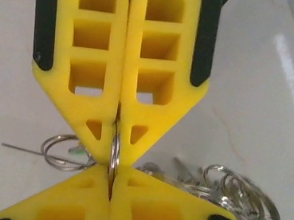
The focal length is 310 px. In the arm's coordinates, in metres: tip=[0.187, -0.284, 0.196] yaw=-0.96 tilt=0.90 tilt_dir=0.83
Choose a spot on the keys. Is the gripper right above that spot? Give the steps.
Keys: at (227, 189)
Where the gripper would land: (171, 199)
Gap right in the image ≈ 0.043 m
Gap up in the image ≈ 0.005 m
Image right, in the arm's axes = (cos(yaw), sin(yaw)) = (cos(-0.96), sin(-0.96)) = (0.574, -0.819)
Image up, in the arm's axes = (-sin(yaw), cos(yaw)) = (0.819, 0.574)
Move = gap right × image right + gap up × image up = 0.043 × (0.574, -0.819) + 0.005 × (0.819, 0.574) = (0.029, -0.032) m
Target = tip + move = (0.187, -0.284) + (0.029, -0.032) = (0.216, -0.316) m
Length of the move = √(0.029² + (-0.032)²) = 0.043 m
Lined up (within 0.02 m)? 0.043 ≥ 0.02, so no
